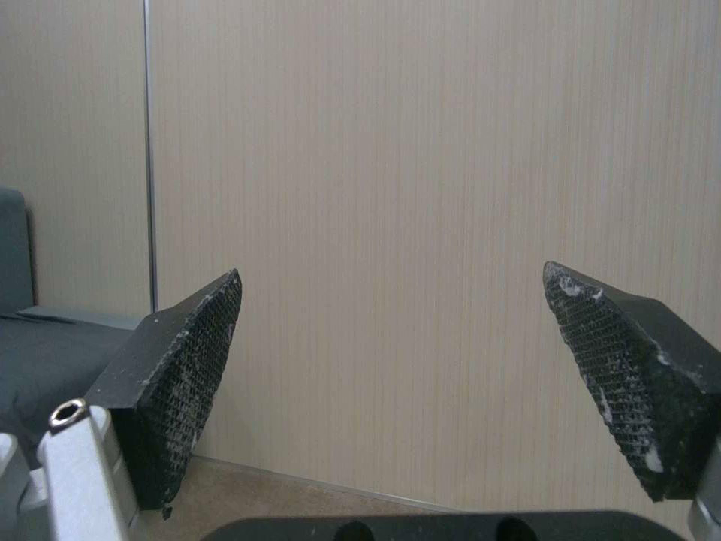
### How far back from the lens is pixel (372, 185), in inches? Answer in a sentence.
Pixel (372, 185) sits about 29.9 inches away.

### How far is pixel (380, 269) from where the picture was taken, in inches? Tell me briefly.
Somewhere near 30.8 inches.

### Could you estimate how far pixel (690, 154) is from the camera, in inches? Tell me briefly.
Maybe 24.6 inches.

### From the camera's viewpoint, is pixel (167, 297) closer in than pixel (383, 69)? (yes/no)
no

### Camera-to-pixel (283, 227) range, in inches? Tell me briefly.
32.5 inches from the camera.

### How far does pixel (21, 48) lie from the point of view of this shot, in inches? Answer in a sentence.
I'd estimate 36.3 inches.

